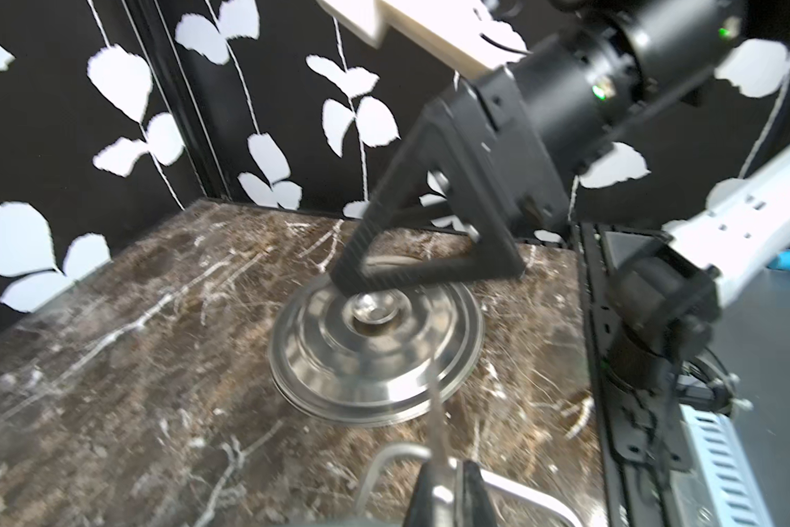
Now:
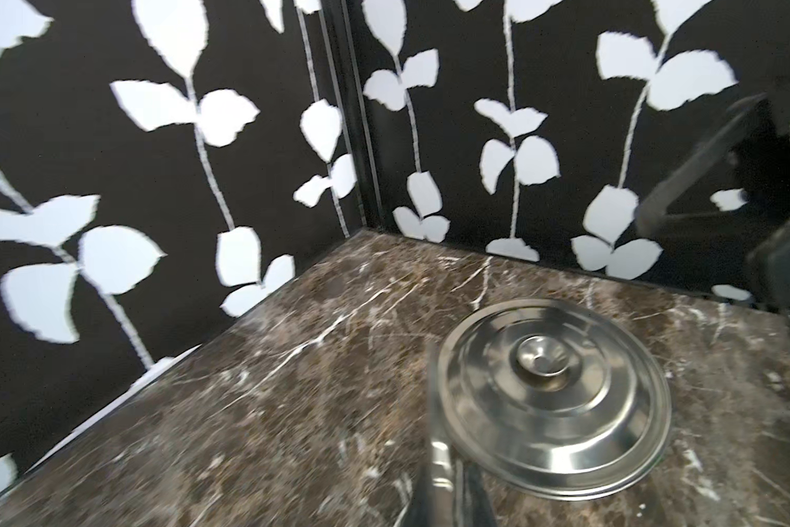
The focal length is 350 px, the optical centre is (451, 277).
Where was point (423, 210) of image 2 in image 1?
[270, 176]
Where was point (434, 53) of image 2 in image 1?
[250, 0]
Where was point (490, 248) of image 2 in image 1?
[346, 212]
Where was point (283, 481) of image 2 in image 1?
[89, 473]
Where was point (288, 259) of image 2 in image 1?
[97, 239]
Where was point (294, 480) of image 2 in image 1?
[103, 470]
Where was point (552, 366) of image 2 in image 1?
[384, 314]
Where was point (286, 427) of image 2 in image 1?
[94, 419]
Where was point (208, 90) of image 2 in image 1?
out of view
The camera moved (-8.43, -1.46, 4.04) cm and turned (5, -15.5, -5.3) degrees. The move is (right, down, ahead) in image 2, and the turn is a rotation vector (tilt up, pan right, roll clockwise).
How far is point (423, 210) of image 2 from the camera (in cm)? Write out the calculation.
Same point in image 1: (270, 176)
Lens distortion: small
With the camera's turn undone = (270, 176) rotated by (-5, 15.5, 5.3) degrees = (387, 206)
Disparity in x = 387 - 423 = -36 px
Pixels from centre = 387 - 451 = -64 px
Depth = (focal length × move right - pixels from centre × move ahead) / disparity = (350 × (-8.43) - (-64) × 4.04) / (-36) = (-2950.5 - (-258.56)) / (-36) = -2691.94 / (-36) = 74.8 cm
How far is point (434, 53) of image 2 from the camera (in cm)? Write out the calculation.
Same point in image 1: (250, 0)
Lens distortion: small, but non-square pixels can throw off triangulation
Depth ≈ 58.5 cm
